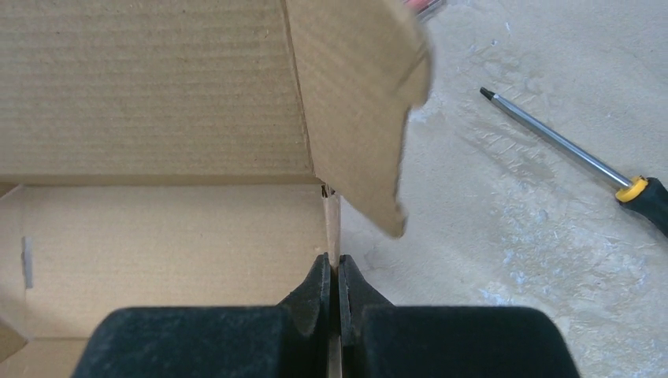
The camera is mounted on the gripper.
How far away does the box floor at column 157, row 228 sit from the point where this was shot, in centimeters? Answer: approx. 17.2 centimeters
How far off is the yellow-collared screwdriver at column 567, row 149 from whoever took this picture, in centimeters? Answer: approx. 20.2 centimeters
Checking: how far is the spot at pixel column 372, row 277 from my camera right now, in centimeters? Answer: approx. 22.9 centimeters
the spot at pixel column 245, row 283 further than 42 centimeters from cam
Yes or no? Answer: no
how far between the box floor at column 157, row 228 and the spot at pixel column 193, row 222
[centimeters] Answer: approx. 1.9 centimeters
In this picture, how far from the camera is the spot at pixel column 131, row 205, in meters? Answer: approx. 0.172 meters
